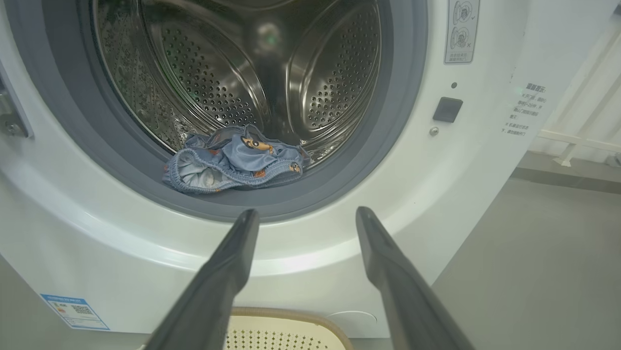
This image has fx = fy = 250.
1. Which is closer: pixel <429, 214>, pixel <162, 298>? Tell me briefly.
It's pixel <429, 214>.
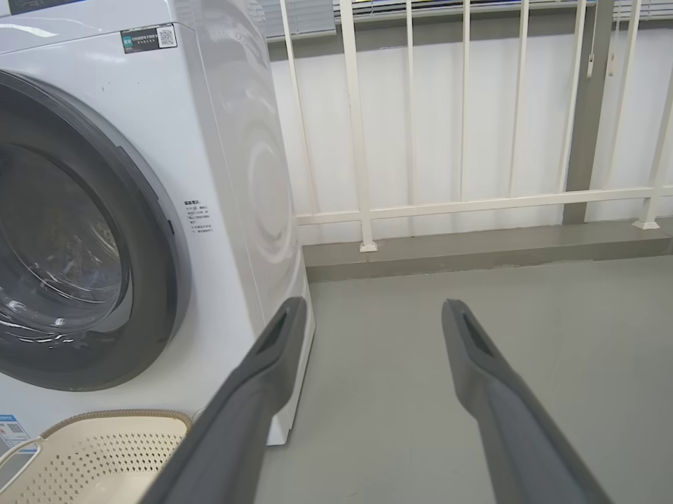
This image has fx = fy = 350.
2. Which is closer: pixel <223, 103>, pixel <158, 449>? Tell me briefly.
It's pixel <223, 103>.
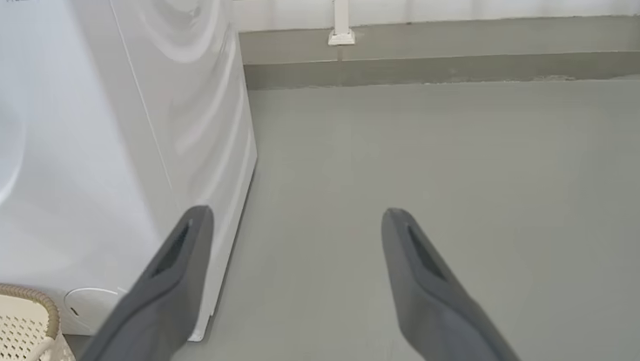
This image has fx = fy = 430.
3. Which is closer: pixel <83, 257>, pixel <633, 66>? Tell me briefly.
It's pixel <83, 257>.
